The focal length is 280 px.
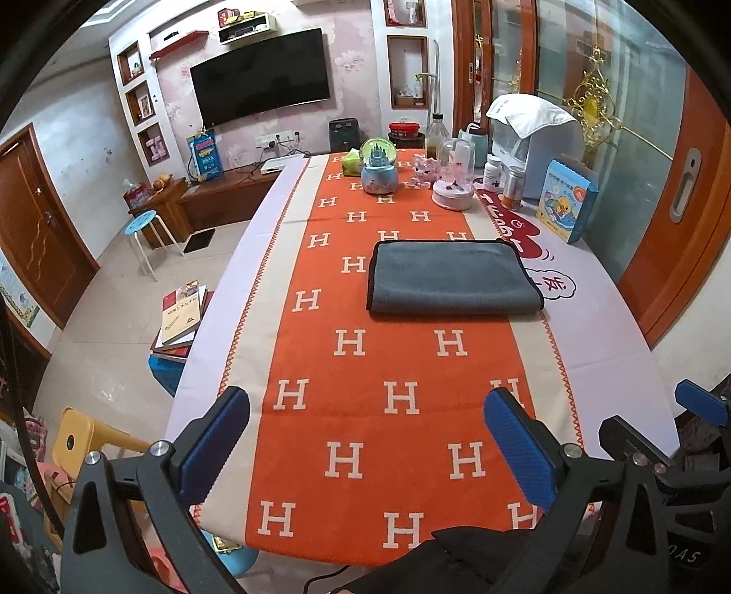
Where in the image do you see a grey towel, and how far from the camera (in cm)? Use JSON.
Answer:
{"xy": [452, 276], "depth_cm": 47.4}

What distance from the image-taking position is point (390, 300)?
42.6 cm

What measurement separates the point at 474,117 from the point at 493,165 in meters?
1.060

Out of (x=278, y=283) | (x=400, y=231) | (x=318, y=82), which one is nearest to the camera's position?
(x=278, y=283)

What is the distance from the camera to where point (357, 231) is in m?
0.606

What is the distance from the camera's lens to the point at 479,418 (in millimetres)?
326

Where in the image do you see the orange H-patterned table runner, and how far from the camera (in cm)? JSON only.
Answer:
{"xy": [388, 411], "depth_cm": 34.7}

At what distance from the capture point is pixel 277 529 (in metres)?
0.249

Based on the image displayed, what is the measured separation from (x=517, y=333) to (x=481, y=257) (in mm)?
173

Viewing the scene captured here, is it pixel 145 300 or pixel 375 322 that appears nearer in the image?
pixel 375 322

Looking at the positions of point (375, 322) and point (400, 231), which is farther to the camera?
point (400, 231)

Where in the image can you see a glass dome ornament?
[452,178]

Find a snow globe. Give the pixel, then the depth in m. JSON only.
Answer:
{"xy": [378, 167], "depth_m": 0.666}

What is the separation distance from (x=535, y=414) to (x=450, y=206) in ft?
1.688

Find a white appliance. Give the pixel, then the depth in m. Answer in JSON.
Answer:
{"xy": [534, 145], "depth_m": 0.536}

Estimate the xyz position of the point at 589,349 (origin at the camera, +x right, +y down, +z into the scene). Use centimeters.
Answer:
(38.6, 6.9, 36.5)

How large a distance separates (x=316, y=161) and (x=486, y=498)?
3.566ft

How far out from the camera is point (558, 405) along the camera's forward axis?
31.7cm

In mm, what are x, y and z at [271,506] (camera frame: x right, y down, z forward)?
(-113, 241, 268)

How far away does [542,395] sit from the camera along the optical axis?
13.03 inches

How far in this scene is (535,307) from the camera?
16.00 inches

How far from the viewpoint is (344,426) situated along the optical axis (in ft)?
1.108

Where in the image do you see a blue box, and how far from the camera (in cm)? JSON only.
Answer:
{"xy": [567, 201], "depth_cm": 49.8}
